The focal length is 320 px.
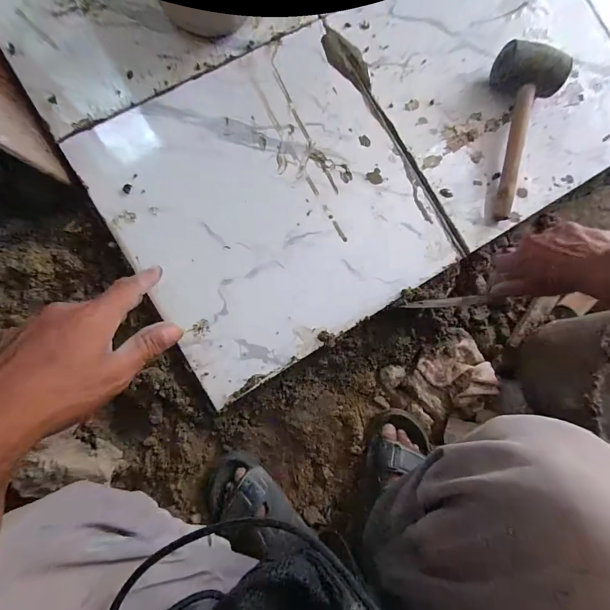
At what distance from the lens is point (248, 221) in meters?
0.530

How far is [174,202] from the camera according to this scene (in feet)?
1.703

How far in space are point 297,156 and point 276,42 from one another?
0.211 meters

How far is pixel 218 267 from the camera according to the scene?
1.689 feet

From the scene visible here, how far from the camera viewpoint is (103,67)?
527 mm

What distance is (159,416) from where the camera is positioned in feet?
1.641

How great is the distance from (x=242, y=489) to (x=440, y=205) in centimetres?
58.1

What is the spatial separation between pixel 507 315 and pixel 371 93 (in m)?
0.475

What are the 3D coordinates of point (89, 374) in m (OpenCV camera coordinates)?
(-0.130, 0.042, 0.191)

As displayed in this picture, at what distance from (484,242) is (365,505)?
49.9 centimetres

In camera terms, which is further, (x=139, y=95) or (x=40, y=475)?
(x=139, y=95)

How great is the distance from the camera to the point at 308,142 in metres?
0.549

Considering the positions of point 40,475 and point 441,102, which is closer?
point 40,475

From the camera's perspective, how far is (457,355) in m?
0.563

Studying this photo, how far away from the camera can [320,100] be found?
1.831ft

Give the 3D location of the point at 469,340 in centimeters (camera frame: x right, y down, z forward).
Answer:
(30.1, 6.6, 57.8)

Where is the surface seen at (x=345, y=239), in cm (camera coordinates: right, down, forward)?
(7.0, -11.2, 54.2)

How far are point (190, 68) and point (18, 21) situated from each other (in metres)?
0.278

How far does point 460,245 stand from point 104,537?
60.9cm

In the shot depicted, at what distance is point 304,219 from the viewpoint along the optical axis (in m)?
0.539
